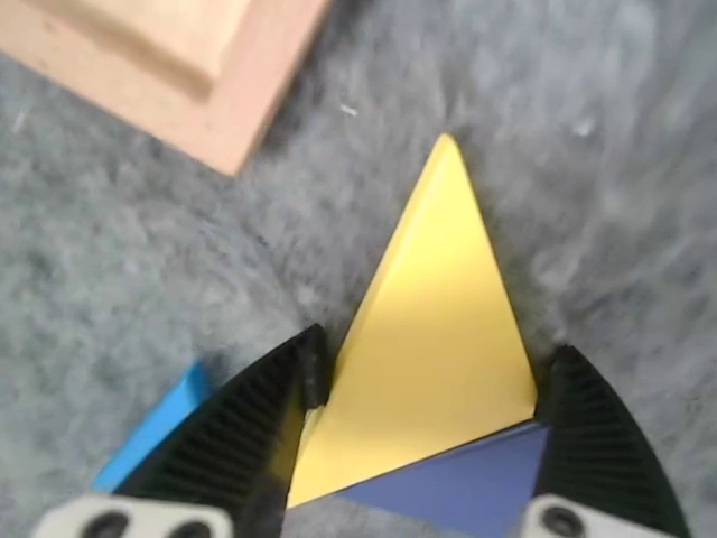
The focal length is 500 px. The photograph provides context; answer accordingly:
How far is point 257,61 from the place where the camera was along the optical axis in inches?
3.37

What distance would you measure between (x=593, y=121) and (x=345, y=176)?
4.7 cm

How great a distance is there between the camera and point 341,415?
11.7 centimetres

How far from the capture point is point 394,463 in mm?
123

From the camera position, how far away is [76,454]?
0.136 metres

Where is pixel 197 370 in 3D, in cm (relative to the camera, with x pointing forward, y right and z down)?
(11.7, -4.0, 2.3)

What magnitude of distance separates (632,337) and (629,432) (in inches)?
1.21

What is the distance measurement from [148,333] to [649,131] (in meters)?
0.113

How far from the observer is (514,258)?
106mm

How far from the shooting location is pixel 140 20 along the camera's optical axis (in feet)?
0.284

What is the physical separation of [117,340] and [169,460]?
4.7 cm

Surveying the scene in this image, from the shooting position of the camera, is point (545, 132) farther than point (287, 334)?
No

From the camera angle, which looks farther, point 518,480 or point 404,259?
point 518,480

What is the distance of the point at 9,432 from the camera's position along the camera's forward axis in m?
0.133

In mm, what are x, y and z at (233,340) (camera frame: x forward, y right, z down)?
(118, -32, 16)

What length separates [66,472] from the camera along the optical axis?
0.456 feet

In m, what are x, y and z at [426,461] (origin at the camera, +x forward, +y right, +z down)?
(0.124, 0.014, 0.047)

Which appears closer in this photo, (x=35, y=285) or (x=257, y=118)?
(x=257, y=118)

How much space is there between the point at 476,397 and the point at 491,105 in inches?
2.45

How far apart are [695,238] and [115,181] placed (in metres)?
0.117

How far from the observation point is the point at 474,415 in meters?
0.116
